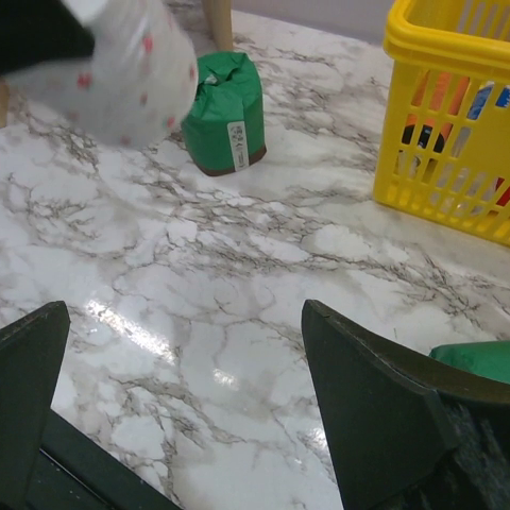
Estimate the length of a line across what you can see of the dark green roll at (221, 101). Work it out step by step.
Actual size ~ 15.2 cm
Endpoints: (219, 51), (226, 173)
Size in pixels = sqrt((226 - 219)**2 + (173 - 51)**2) = 122 px
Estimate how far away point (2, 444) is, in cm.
9.9
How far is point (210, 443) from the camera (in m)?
0.409
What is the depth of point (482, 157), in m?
0.375
